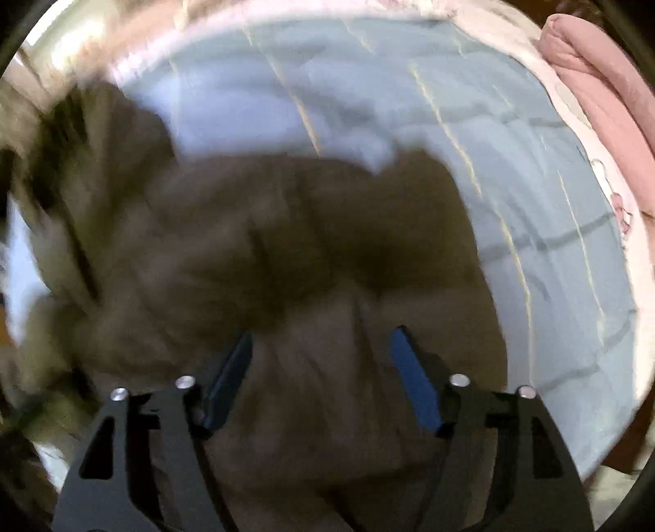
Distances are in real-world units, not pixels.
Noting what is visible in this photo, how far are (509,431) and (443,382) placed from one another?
0.032 metres

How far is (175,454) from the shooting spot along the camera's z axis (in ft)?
0.133

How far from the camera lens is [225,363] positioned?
86mm

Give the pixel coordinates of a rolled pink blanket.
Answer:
[606,82]

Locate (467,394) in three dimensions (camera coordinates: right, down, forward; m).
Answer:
(0.048, 0.042, 0.067)

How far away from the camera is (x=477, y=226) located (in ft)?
0.748

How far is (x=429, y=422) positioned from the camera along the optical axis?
6.8 centimetres

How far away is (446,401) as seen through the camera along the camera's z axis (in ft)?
0.223

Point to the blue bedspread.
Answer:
(532, 229)

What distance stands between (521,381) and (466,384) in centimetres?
22.7

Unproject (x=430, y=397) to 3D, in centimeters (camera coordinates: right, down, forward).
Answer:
(3.5, 4.4, 7.3)

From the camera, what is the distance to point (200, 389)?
70 mm

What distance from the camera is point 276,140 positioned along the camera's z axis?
25.0 centimetres

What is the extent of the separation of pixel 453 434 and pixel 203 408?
0.074 m

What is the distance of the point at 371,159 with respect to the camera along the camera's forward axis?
9.45 inches
